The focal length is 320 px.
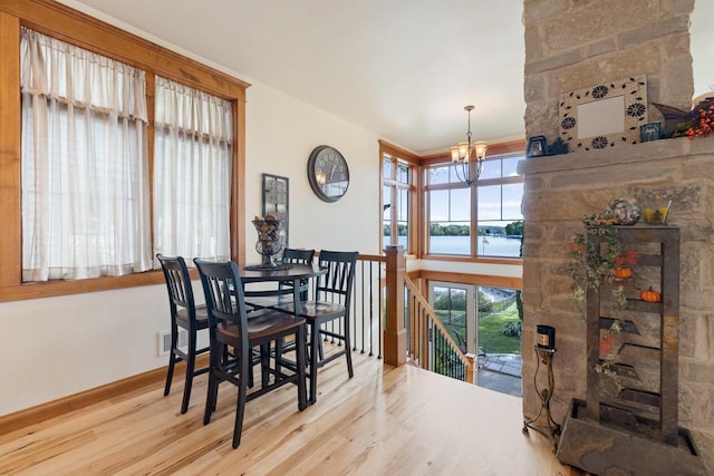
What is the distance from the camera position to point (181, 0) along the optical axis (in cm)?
219

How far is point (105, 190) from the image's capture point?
2373 mm

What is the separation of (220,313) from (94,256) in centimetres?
120

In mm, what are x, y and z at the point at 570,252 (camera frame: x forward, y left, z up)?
(1847, -1239, -84)

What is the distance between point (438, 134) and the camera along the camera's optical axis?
5.28 metres

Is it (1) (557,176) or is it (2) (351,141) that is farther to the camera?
(2) (351,141)

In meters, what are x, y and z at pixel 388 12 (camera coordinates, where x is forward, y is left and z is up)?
(2.30, -0.23, 1.63)

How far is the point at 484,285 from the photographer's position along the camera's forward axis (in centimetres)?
586

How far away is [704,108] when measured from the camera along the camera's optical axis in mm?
1490

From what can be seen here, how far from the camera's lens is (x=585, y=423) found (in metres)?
1.61

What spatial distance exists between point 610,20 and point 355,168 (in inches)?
133

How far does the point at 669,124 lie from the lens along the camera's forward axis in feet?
5.26

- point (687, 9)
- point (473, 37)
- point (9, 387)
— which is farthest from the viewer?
point (473, 37)

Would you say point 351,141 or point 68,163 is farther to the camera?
point 351,141

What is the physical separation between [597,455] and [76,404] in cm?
317

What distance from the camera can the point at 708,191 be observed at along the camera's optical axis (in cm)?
151

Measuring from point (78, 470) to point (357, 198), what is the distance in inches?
157

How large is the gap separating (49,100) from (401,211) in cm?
509

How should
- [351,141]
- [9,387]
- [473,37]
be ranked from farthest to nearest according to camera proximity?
[351,141], [473,37], [9,387]

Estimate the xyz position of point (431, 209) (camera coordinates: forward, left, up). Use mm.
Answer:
(6652, -1550, 606)

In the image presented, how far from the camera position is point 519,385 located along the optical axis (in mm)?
5914

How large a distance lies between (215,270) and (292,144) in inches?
92.9

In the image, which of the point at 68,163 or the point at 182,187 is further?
the point at 182,187
